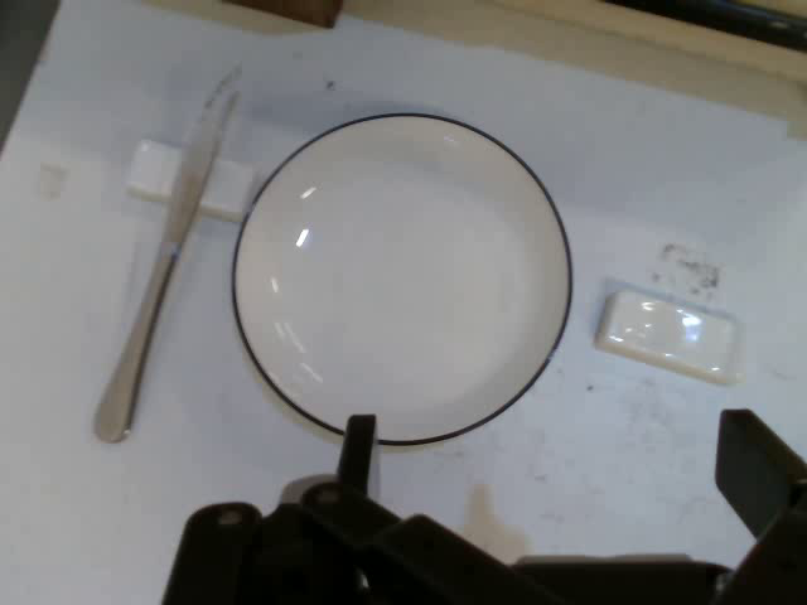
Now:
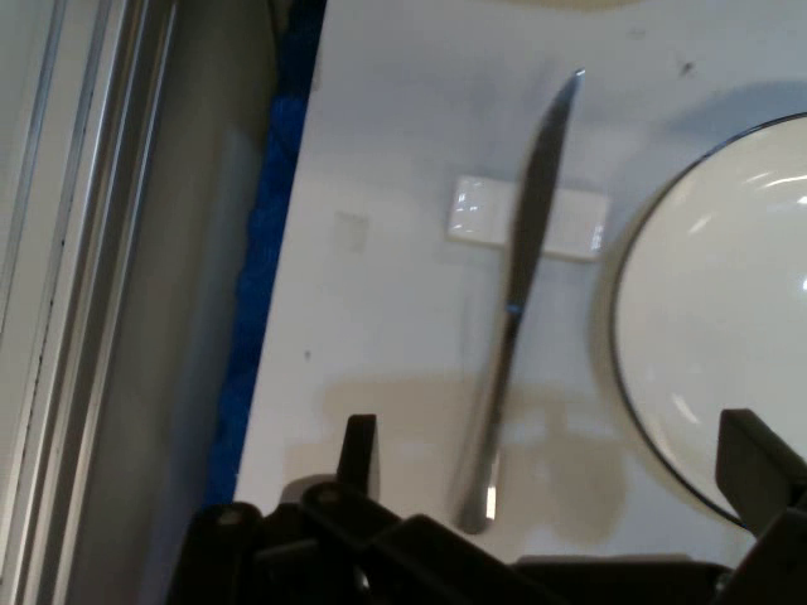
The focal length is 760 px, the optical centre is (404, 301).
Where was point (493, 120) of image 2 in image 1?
[181, 105]
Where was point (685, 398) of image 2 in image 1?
[294, 330]
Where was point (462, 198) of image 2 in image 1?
[139, 157]
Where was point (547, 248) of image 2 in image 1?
[203, 204]
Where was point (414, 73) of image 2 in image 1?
[122, 62]
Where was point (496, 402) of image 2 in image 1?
[146, 329]
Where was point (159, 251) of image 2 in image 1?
out of view
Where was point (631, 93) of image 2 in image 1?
[287, 98]
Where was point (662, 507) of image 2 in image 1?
[271, 421]
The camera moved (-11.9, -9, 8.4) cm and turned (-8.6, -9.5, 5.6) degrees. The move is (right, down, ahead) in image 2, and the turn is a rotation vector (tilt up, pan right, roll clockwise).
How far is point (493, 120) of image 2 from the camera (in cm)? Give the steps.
In image 1: (181, 105)
Lens distortion: small
Corrected for the turn = (181, 105) rotated by (8.6, 9.5, -5.6) degrees = (282, 5)
Disparity in x = 282 - 493 = -211 px
Pixels from centre = 282 - 404 = -122 px
Depth = (focal length * move right - pixels from centre * move ahead) / disparity = (760 * (-11.9) - (-122) * 8.4) / (-211) = (-9044 - (-1024.8)) / (-211) = -8019.2 / (-211) = 38.0 cm
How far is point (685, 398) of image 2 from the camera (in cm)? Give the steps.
In image 1: (294, 330)
Lens distortion: small
Corrected for the turn = (294, 330) rotated by (8.6, 9.5, -5.6) degrees = (418, 220)
Disparity in x = 418 - 685 = -267 px
Pixels from centre = 418 - 404 = 14 px
Depth = (focal length * move right - pixels from centre * move ahead) / disparity = (760 * (-11.9) - 14 * 8.4) / (-267) = (-9044 - 117.6) / (-267) = -9161.6 / (-267) = 34.3 cm
